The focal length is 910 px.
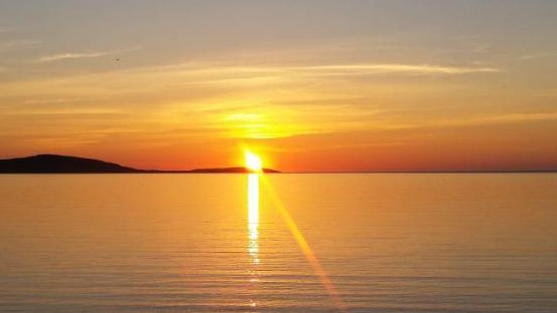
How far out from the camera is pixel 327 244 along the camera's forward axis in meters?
51.2

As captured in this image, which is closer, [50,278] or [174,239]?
[50,278]

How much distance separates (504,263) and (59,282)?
60.3 ft

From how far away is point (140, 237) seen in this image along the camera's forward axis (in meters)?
53.7

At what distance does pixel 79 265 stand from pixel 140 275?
4.43 meters

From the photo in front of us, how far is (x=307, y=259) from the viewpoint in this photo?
42555 mm

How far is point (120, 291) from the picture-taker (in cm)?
3033

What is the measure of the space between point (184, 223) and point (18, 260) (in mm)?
30501

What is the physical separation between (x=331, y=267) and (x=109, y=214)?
42914 millimetres

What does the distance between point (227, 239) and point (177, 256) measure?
11522 mm

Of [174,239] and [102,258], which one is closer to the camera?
[102,258]

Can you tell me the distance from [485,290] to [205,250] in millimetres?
19500

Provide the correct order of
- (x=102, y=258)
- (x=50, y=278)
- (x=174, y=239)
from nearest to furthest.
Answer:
(x=50, y=278) → (x=102, y=258) → (x=174, y=239)

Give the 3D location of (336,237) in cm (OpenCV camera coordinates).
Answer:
(358, 500, 5618)

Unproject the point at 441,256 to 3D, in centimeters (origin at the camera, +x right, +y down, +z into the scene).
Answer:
(738, 455, 4145)

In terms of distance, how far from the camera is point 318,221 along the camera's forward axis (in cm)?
7433

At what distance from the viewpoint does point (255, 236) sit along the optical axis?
57273 mm

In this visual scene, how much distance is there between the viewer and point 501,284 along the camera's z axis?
31829 mm

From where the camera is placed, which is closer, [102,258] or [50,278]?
[50,278]

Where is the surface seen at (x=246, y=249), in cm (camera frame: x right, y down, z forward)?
(-170, 490, 4784)

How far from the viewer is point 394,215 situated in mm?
77626

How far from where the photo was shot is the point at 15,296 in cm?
2859

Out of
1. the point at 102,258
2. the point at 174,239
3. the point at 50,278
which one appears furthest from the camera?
the point at 174,239
